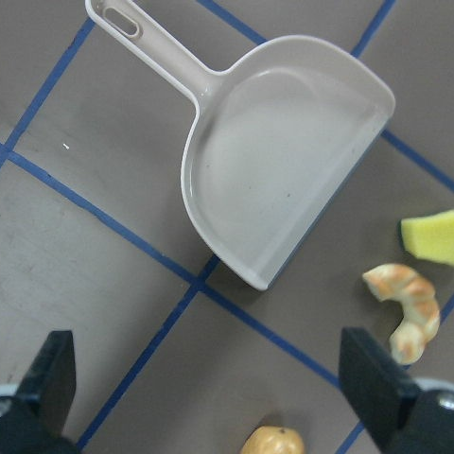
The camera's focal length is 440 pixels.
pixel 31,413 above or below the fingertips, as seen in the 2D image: Below
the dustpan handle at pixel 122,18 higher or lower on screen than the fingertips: Higher
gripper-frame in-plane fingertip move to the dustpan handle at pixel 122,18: Left by 6.2 cm; up by 16.7 cm
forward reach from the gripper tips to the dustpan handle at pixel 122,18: 25.9 cm
